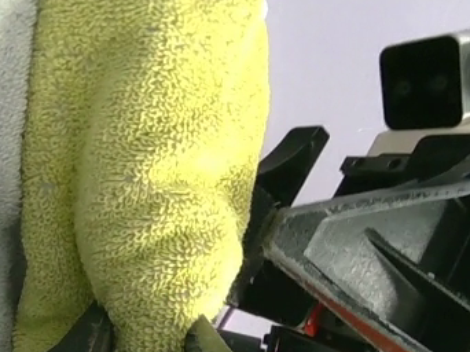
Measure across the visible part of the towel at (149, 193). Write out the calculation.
Actual size ≈ 6.1 cm
Opposite edges: (22, 181), (249, 204)
Size in pixels = √((249 − 22)² + (204 − 181)²) = 228 px
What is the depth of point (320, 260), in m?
0.151
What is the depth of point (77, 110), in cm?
13.2
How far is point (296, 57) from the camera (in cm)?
66.1
